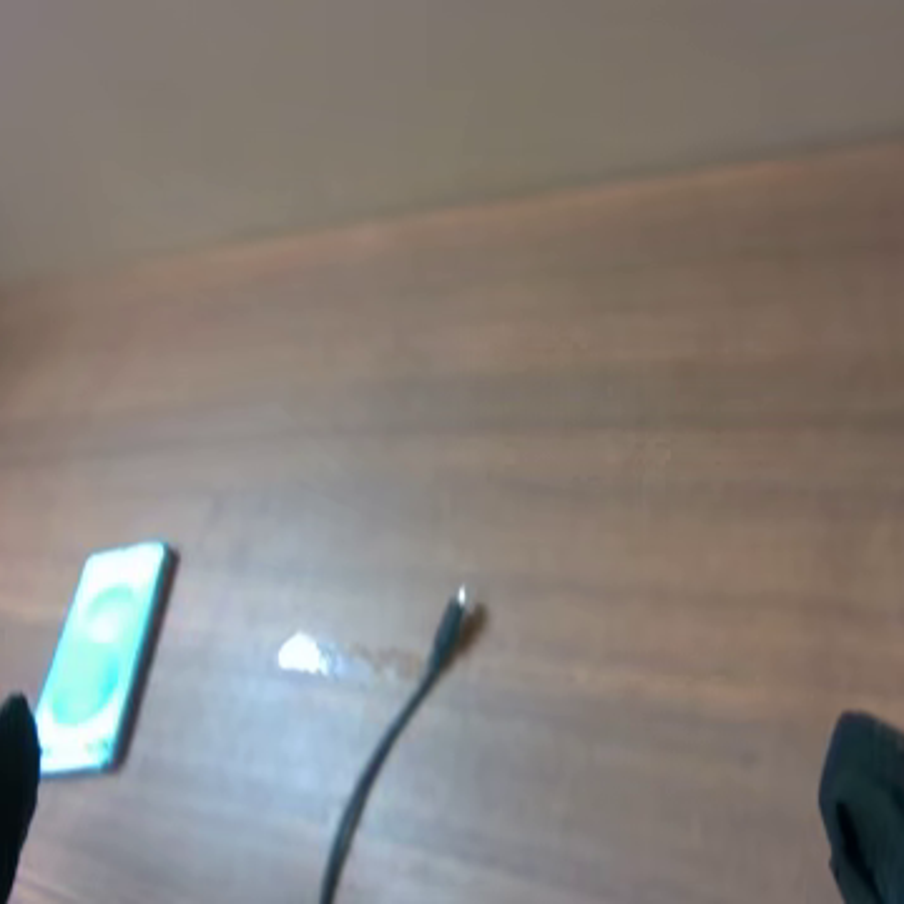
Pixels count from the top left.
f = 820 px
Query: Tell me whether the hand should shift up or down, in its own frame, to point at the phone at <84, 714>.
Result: down
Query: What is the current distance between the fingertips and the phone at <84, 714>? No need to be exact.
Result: 17 inches
